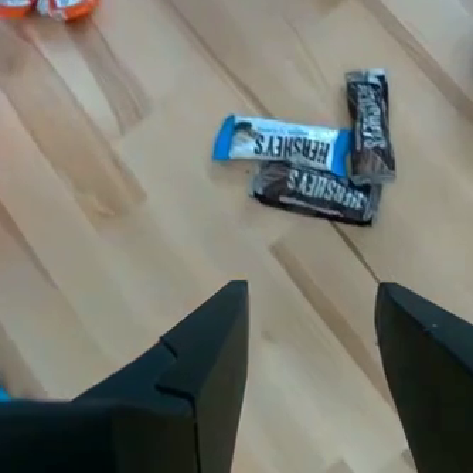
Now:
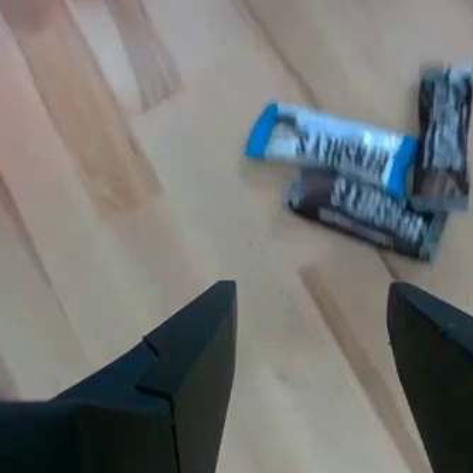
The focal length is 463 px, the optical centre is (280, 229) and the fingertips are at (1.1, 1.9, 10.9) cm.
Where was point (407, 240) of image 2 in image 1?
[352, 211]
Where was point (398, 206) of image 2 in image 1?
[342, 184]
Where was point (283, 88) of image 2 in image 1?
[238, 102]
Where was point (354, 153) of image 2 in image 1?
[302, 146]
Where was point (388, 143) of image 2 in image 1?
[328, 135]
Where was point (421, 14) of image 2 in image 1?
[339, 30]
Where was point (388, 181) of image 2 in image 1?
[331, 166]
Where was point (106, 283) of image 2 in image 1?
[109, 283]
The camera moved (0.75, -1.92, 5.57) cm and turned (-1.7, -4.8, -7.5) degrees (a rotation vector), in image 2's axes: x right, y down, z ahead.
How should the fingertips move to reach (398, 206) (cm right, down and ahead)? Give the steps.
Same point in image 1: (342, 184)
Lens distortion: small
Without the rotation = (342, 184) rotated by (1.7, 4.8, 7.5) degrees = (389, 181)
Disparity in y = 181 - 206 = -25 px
Pixels from centre = 181 - 229 = -48 px
Depth = (focal length * move down - pixels from centre * move ahead) / disparity = (463 * (-1.92) - (-48) * 5.57) / (-25) = (-888.96 - (-267.36)) / (-25) = -621.6 / (-25) = 24.9 cm
Right of the camera = (x - centre x) * depth / focal length = (398 - 280) * 24.9 / 463 = 6.3 cm
Down from the camera = (y - centre y) * depth / focal length = (206 - 229) * 24.9 / 463 = -1.2 cm
Offset = (right, down, depth) - fingertips = (6.3, -1.2, 24.9) - (1.1, 1.9, 10.9) = (5.2, -3.1, 14.0) cm
Between the fingers? no
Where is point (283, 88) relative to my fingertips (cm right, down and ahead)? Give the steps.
Same point in image 1: (238, 102)
Lens distortion: small, but the shift is too small to rely on once the turn is undone
Depth by eye ≈ 27.1 cm
Right of the camera = (x - centre x) * depth / focal length = (283 - 280) * 27.1 / 463 = 0.2 cm
Down from the camera = (y - centre y) * depth / focal length = (88 - 229) * 27.1 / 463 = -8.3 cm
Offset = (right, down, depth) - fingertips = (0.2, -8.3, 27.1) - (1.1, 1.9, 10.9) = (-0.9, -10.2, 16.2) cm
Between the fingers? no
